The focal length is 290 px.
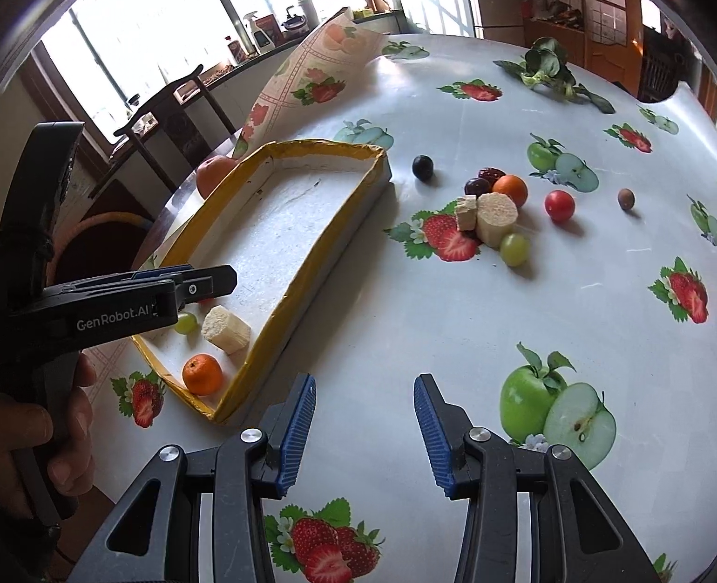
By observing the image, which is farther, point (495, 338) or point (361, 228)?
point (361, 228)

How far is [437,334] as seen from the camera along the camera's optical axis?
19.5 centimetres

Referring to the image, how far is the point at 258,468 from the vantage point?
2.58 inches

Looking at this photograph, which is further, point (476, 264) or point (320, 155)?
point (320, 155)

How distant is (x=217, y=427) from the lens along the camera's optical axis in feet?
0.66

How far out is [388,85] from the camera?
0.37 meters

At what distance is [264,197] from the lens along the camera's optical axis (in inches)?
13.53

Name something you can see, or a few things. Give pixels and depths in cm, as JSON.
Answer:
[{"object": "desk", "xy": [449, 322], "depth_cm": 19.7}]

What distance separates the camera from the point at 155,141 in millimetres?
861

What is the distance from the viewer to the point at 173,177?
1.01m

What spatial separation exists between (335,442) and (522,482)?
136mm

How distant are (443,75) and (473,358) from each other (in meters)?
0.42

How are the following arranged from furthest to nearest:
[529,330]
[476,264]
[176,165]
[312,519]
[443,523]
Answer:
[176,165] → [476,264] → [529,330] → [312,519] → [443,523]

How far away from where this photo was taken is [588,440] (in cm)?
11.8

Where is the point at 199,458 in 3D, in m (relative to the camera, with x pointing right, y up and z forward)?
(-0.049, -0.050, 0.066)

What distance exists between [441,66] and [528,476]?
0.53m

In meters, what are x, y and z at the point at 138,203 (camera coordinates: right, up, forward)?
(-0.997, 0.414, 0.978)

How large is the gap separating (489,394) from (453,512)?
78mm
